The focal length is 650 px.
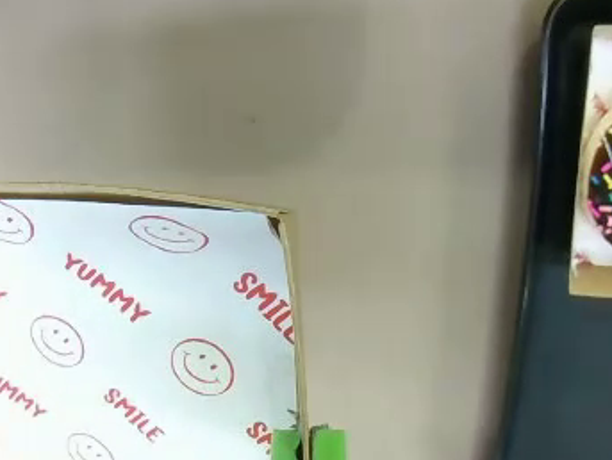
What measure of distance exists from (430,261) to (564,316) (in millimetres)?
92

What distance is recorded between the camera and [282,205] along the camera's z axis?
14.18 inches

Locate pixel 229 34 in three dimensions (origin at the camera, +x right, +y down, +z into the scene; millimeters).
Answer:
(-40, -104, 330)

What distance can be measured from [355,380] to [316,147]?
0.491 feet

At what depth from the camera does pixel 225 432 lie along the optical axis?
0.494 ft

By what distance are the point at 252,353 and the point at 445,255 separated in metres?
0.243

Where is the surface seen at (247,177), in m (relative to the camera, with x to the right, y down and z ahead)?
(-0.032, -0.029, 0.355)

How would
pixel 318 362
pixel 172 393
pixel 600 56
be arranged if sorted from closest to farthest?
pixel 172 393 → pixel 600 56 → pixel 318 362

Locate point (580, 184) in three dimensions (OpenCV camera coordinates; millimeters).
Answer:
(139, -25, 308)

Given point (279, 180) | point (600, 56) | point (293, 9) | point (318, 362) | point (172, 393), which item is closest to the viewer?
point (172, 393)

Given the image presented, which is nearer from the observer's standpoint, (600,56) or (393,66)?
(600,56)

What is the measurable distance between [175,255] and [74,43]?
0.810ft

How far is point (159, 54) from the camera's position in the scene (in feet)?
1.096

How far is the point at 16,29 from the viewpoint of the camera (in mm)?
330

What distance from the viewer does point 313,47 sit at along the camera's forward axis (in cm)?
33.0

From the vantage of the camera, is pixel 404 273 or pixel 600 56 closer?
pixel 600 56

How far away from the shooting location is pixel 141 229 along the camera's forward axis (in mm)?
135

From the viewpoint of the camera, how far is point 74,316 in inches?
5.75

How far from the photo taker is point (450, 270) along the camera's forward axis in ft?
1.209

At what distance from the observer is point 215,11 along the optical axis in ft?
1.068

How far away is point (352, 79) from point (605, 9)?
137mm

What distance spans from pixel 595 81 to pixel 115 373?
0.260 meters

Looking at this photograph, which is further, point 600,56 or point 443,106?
point 443,106
